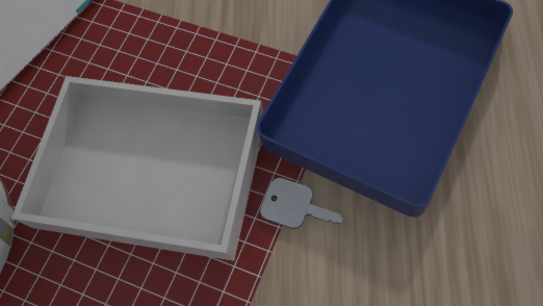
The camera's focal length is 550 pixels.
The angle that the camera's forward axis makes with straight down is 23 deg.
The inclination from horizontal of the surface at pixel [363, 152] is 0 deg.
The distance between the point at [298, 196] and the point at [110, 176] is 12.1 centimeters.
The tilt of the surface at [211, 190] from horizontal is 0 deg.
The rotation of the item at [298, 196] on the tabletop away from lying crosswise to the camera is 22 deg.
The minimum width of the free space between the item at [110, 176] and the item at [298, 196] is 1.0 centimeters.
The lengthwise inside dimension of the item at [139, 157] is 12.3 centimeters.
